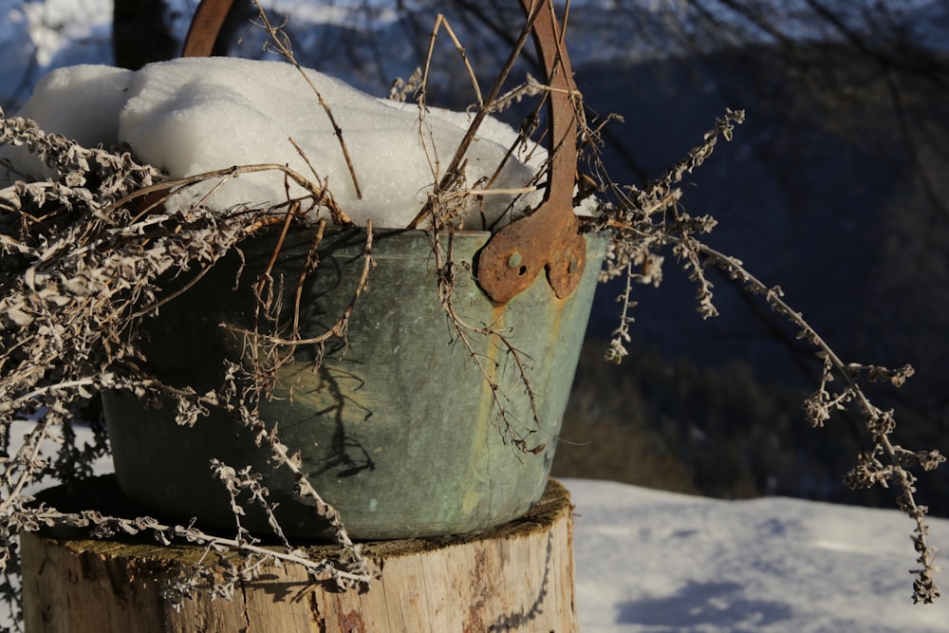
range to the metal bucket @ <362, 392>	84 centimeters
the spot at <186, 325> distance to camera	85 centimeters
the spot at <411, 465> distance from lens	86 centimeters
